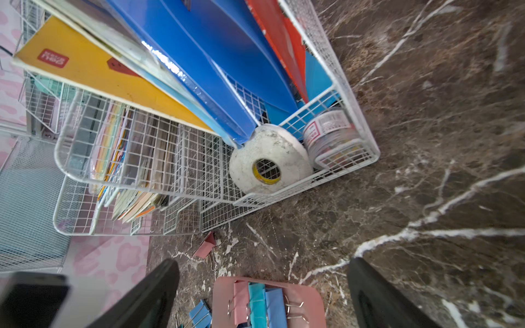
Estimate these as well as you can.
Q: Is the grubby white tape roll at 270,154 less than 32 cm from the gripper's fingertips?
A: Yes
